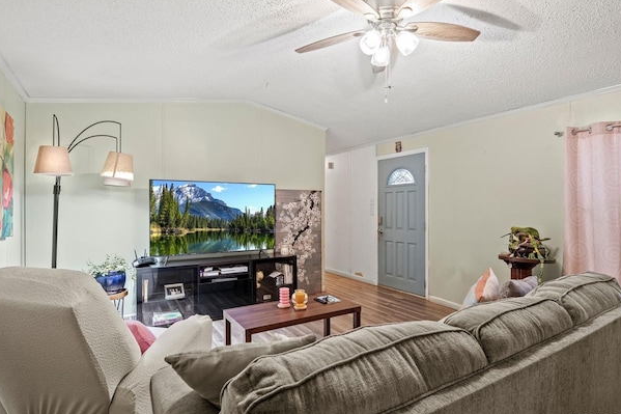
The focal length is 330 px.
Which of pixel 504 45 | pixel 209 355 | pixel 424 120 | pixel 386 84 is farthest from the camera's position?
pixel 424 120

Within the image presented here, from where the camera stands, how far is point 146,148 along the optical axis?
12.0 feet

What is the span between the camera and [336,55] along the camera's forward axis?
2776mm

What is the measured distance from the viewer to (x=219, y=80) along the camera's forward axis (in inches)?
130

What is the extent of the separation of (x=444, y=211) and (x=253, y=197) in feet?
7.67

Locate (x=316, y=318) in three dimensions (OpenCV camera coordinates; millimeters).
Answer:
(44, 807, 2426)

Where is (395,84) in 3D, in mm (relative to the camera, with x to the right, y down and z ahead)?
(821, -1184, 3242)

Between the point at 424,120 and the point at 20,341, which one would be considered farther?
the point at 424,120

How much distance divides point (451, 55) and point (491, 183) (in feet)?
5.34

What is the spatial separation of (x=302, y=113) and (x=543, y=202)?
9.27ft

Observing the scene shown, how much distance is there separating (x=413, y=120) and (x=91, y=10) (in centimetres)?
332

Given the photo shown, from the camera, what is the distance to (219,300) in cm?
371

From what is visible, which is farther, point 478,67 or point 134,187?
point 134,187

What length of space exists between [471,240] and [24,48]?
4.40 meters

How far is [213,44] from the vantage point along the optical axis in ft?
8.24

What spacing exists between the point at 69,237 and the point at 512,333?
12.6ft

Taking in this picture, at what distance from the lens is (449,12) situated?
6.95ft

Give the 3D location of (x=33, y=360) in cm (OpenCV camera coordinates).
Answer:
(-85, 47, 101)

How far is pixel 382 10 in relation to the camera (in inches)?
68.9

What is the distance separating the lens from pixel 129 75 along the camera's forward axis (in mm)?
2934

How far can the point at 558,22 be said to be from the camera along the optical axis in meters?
2.10

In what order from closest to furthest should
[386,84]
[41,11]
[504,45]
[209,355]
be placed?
[209,355], [41,11], [504,45], [386,84]
